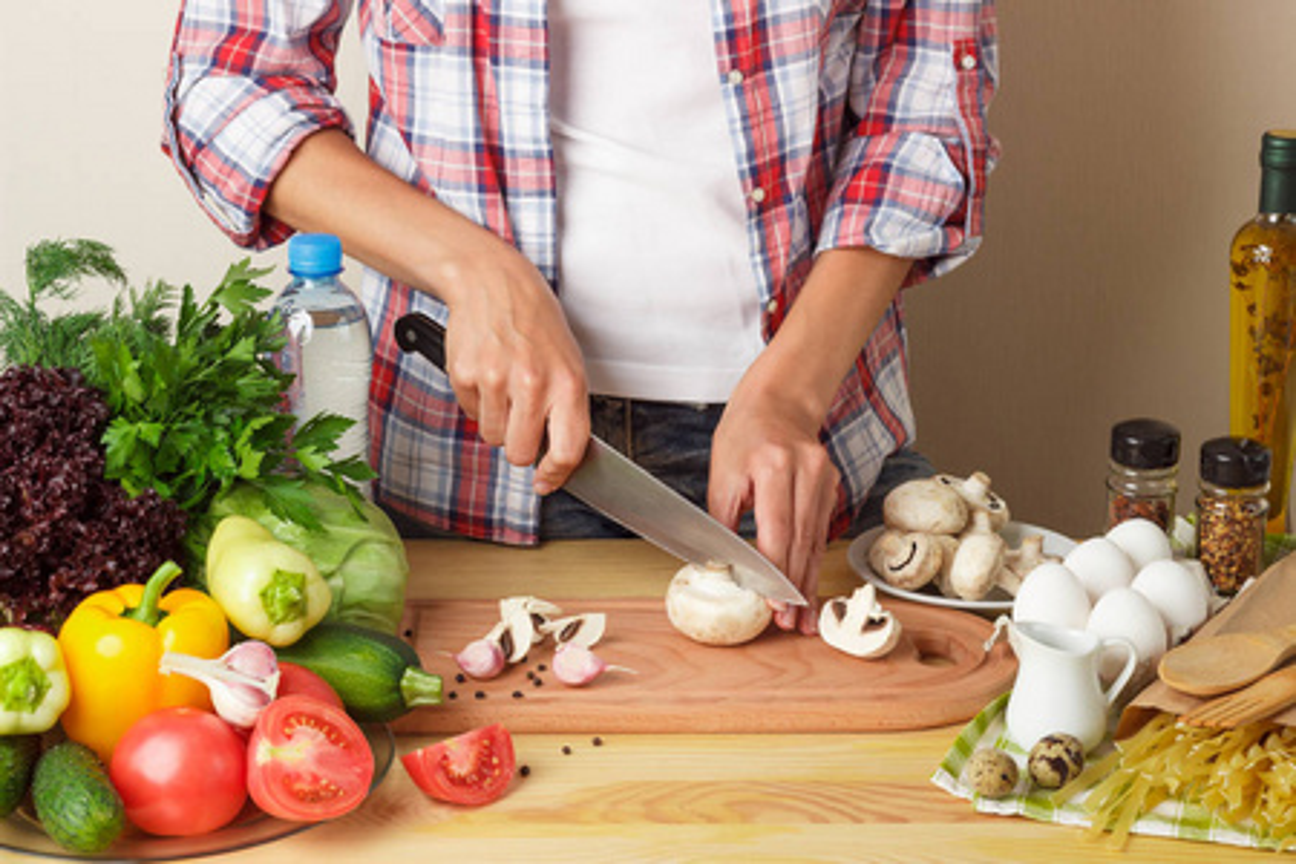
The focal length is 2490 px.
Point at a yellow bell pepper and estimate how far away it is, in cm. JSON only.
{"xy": [133, 655], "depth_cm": 133.2}
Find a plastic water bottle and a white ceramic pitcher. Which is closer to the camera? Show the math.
Plastic water bottle: pixel (326, 341), depth ≈ 160.9 cm
White ceramic pitcher: pixel (1061, 681), depth ≈ 137.6 cm
Depths: 137.6 < 160.9
Answer: white ceramic pitcher
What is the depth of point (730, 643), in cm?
151.8
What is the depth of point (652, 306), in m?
1.751
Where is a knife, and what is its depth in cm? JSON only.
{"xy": [635, 493], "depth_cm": 156.2}
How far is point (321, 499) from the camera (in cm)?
152.2
